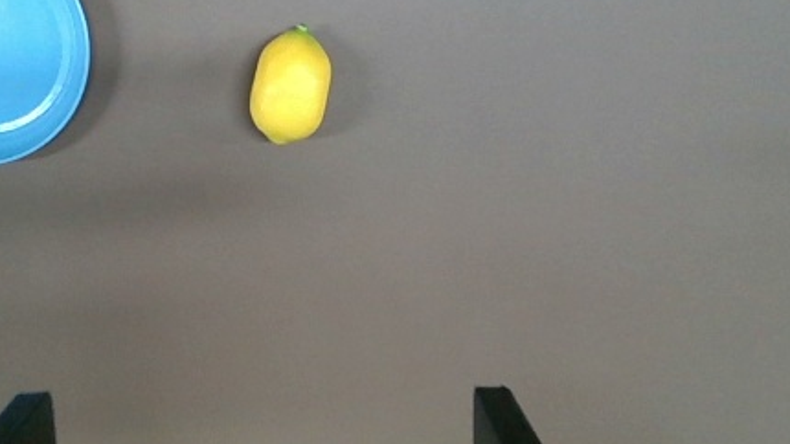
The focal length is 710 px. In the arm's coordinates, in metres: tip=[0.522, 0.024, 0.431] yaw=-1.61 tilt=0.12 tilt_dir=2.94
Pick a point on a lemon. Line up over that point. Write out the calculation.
Lemon: at (293, 87)
Spot straight below the gripper: (302, 106)
Gap right in the picture: about -0.007 m
Gap up in the picture: about 0.015 m
Picture right, in the arm's axes = (cos(yaw), sin(yaw)) = (cos(-1.61), sin(-1.61)) = (-0.039, -0.999)
Picture up, in the arm's axes = (-sin(yaw), cos(yaw)) = (0.999, -0.039)
Move = gap right * picture right + gap up * picture up = -0.007 * (-0.039, -0.999) + 0.015 * (0.999, -0.039) = (0.015, 0.006) m
New position = tip + move = (0.522, 0.024) + (0.015, 0.006) = (0.537, 0.030) m
Length of the move = sqrt(0.015^2 + 0.006^2) = 0.016 m
Lined up already (within 0.02 m)? 0.016 < 0.02, so yes
